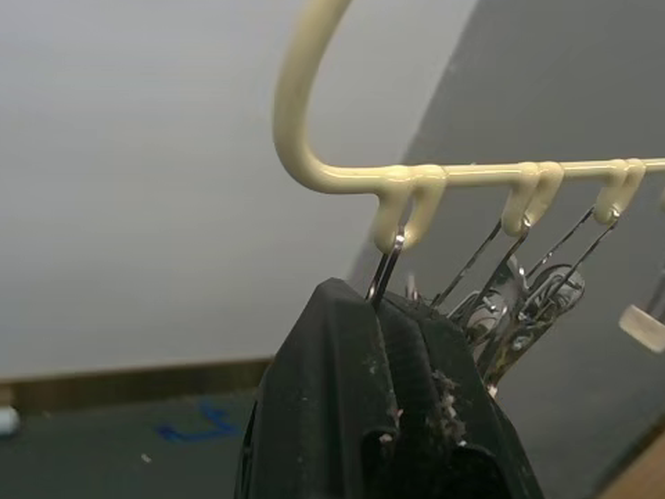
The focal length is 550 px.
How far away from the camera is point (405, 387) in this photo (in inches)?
2.82

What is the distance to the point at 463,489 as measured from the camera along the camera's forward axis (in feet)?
0.207

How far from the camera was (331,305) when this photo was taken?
79mm

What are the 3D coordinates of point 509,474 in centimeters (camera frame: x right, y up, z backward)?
(2.0, -2.6, -6.2)

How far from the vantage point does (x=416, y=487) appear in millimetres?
64

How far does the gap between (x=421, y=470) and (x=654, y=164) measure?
0.139 metres

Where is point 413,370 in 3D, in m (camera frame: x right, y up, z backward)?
(0.011, -0.016, -0.073)

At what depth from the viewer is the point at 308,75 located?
0.087 m

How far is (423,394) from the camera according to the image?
70mm

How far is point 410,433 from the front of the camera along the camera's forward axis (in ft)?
0.218

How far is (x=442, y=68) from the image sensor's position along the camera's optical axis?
3.042ft

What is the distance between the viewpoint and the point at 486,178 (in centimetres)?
11.8

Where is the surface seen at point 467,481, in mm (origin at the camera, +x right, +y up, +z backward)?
(16, -27, -63)
